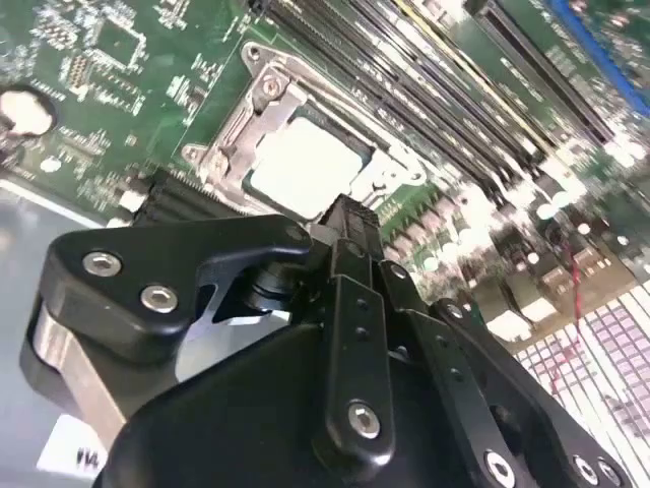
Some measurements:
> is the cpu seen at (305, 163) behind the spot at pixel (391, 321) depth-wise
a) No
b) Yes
b
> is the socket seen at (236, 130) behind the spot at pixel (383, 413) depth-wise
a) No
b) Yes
b
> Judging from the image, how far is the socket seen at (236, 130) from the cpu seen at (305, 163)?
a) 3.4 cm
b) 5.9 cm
a
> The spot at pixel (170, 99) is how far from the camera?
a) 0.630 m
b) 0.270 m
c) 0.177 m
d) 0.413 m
c
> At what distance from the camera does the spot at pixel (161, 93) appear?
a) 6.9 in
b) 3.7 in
a
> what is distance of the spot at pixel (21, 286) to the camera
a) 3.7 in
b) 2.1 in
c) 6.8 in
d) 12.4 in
c
